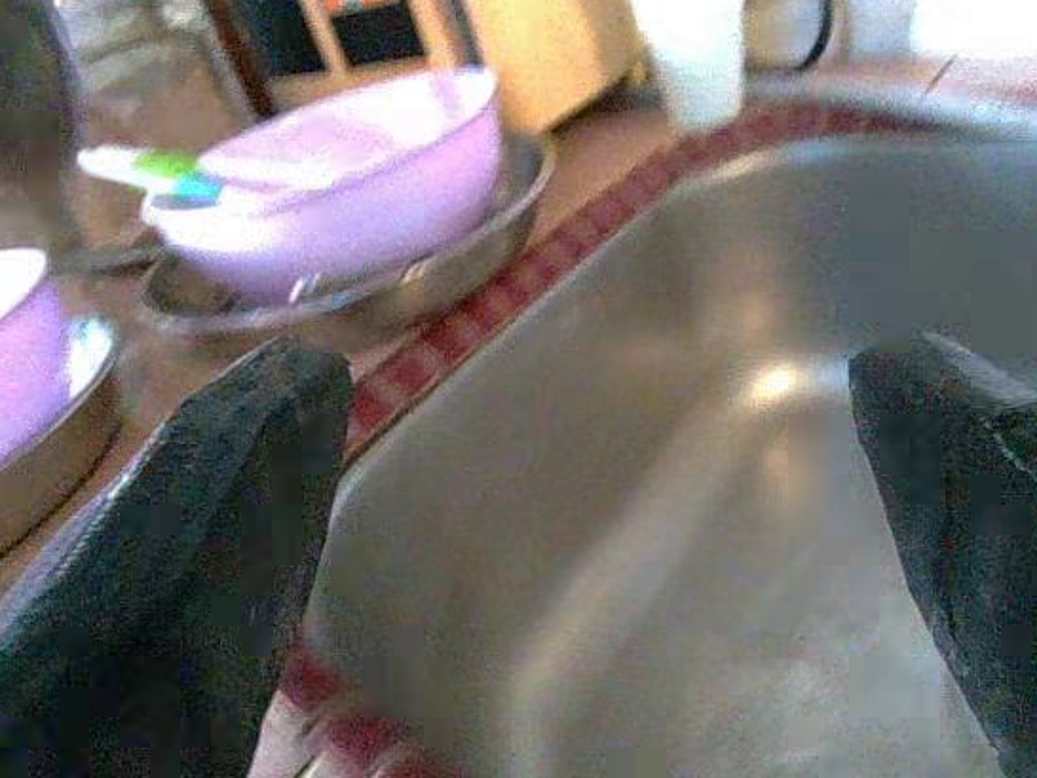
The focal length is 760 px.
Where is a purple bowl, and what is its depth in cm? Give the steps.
Pixel: (395, 217)
Endpoints: (168, 242), (500, 138)
Apparent size = sqrt((500 - 168)^2 + (242 - 138)^2) = 348 px
Physical size ≈ 12.6 cm
Distance from the camera = focal length * physical size / apparent size = 760 * 12.6 / 348 = 27.5 cm
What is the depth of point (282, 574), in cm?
7.6
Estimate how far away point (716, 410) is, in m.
0.386
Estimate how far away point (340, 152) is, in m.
0.351
